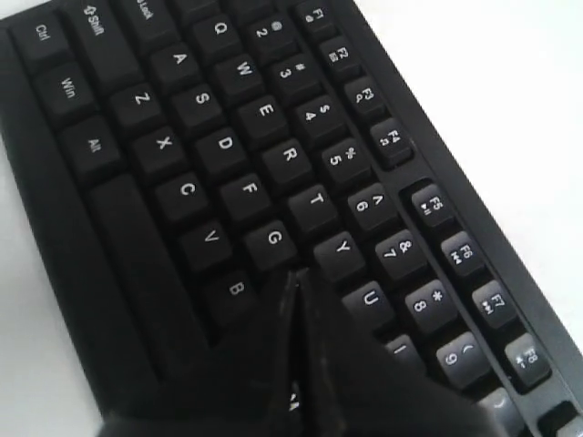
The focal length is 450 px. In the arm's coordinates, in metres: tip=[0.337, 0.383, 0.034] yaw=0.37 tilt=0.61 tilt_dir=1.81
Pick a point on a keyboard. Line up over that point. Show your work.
Keyboard: at (201, 146)
Going straight down, the gripper lands at: (287, 324)
Offset right in the image ≈ -0.031 m
Offset up in the image ≈ 0.059 m
Image right, in the arm's axes = (cos(yaw), sin(yaw)) = (cos(0.37), sin(0.37)) = (0.932, 0.362)
Image up, in the arm's axes = (-sin(yaw), cos(yaw)) = (-0.362, 0.932)
Move = offset right · image right + offset up · image up = -0.031 · (0.932, 0.362) + 0.059 · (-0.362, 0.932) = (-0.050, 0.044) m
New position = tip + move = (0.337, 0.383) + (-0.050, 0.044) = (0.287, 0.427) m
Length of the move = √((-0.050)² + 0.044²) = 0.067 m
Already lined up (within 0.02 m)? 0.067 ≥ 0.02, so no
